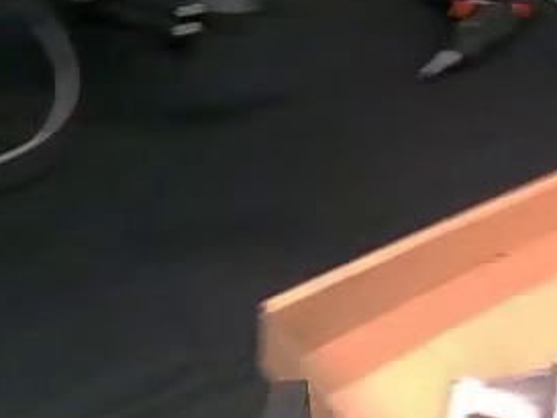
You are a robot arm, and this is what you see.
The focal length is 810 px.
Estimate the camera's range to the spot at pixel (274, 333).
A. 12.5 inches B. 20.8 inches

A.

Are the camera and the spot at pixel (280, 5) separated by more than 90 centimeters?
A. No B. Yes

A.

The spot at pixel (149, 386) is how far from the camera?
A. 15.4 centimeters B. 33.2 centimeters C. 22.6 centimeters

B.

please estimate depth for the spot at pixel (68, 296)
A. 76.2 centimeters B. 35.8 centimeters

B.

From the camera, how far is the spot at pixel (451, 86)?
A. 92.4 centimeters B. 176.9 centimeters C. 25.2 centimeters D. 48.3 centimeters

D.

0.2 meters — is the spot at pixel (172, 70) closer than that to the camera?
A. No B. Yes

A.

